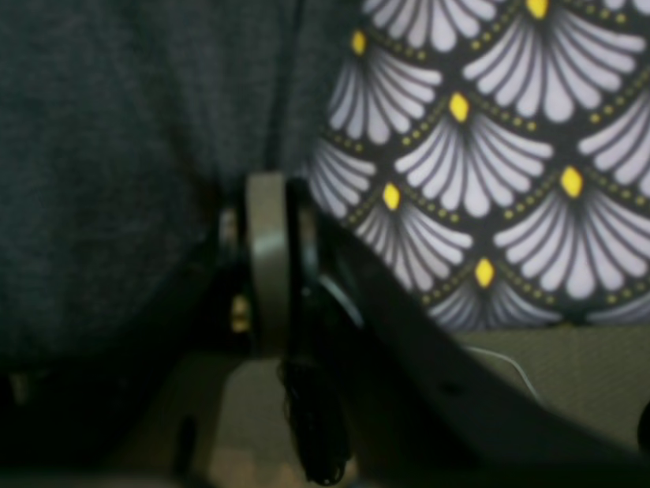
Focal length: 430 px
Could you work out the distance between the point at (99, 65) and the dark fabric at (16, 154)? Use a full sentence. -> The straight-line distance between the point at (99, 65) and the dark fabric at (16, 154) is 41 mm.
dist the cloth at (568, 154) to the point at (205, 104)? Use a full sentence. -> The cloth at (568, 154) and the point at (205, 104) are 86 mm apart.
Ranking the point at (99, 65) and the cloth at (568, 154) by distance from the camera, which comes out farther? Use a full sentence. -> Of the point at (99, 65) and the cloth at (568, 154), the one sitting further away is the point at (99, 65).
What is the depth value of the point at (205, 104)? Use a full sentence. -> The distance between the lens and the point at (205, 104) is 111 mm.
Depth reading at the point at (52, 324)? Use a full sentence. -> From where the picture was taken, the point at (52, 324) is about 128 mm away.
